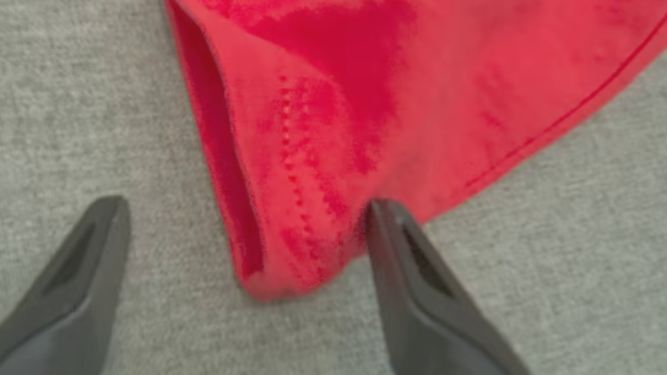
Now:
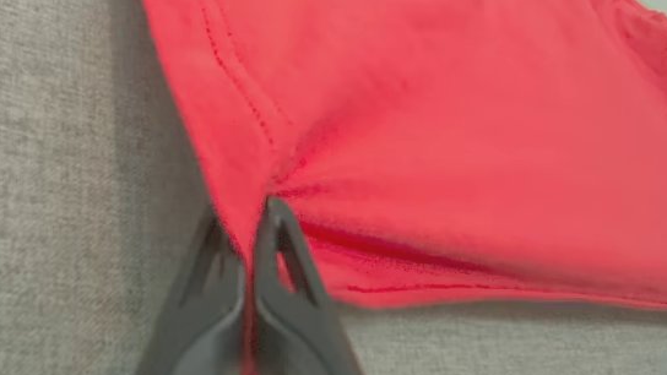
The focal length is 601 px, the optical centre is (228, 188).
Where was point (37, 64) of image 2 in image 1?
out of view
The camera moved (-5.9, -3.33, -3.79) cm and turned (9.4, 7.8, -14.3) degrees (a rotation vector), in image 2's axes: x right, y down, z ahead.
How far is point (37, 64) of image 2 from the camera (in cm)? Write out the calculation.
Match in image 1: out of view, so can't triangulate
Estimated depth: about 13.7 cm
